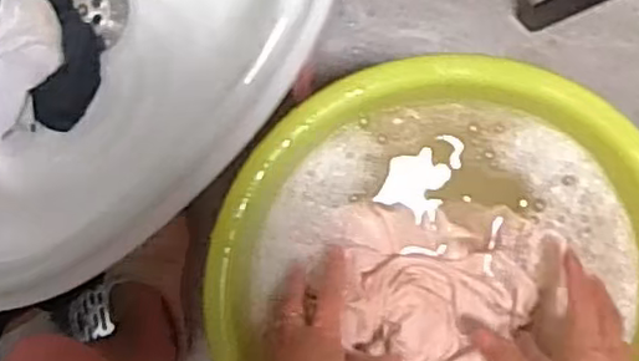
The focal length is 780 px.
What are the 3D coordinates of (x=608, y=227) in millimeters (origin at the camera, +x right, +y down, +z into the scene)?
(213, 35, 612)

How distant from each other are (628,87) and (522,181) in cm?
36.5

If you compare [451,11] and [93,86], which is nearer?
[93,86]

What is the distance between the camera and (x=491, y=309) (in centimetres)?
61.3

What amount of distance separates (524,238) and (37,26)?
16.97 inches

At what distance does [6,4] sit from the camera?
0.628m

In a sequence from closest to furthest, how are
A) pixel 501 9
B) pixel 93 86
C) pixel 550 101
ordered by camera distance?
pixel 550 101 → pixel 93 86 → pixel 501 9

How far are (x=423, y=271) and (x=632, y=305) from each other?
15.5cm

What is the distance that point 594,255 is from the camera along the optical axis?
61.5cm

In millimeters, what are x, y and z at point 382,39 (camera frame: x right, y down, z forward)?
(69, -161, 910)

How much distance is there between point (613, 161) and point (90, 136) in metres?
0.427

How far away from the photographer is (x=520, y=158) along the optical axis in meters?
0.609

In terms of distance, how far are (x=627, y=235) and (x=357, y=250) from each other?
198mm

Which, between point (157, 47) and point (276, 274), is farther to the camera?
point (157, 47)

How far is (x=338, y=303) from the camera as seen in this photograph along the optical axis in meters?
0.562

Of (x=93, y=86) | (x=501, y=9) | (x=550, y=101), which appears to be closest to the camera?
(x=550, y=101)

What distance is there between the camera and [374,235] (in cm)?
61.0

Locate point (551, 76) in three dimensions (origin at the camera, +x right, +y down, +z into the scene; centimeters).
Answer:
(16.6, -7.5, 59.6)

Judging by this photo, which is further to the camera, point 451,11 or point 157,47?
point 451,11

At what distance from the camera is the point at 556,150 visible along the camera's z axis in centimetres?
60.7

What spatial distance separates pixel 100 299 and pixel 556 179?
1.851ft

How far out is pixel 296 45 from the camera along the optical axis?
46.1 centimetres

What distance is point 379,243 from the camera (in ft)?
2.004
